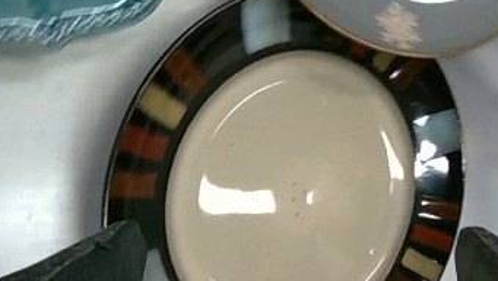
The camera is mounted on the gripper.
How far must the end effector move forward until its tips are level with the dark-rimmed beige plate at column 286, row 196? No need to be exact. Reply in plain English. Answer: Around 110 millimeters to go.
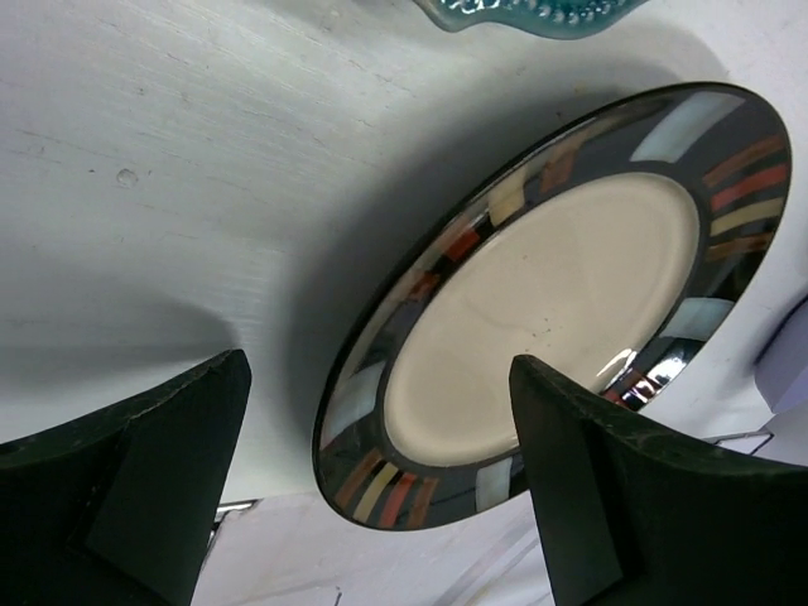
How far must the end effector move forward until its tips are level with the dark-rimmed plate at column 556, row 291? No need to be exact. Reply in plain English. Answer: Around 55 millimeters to go.
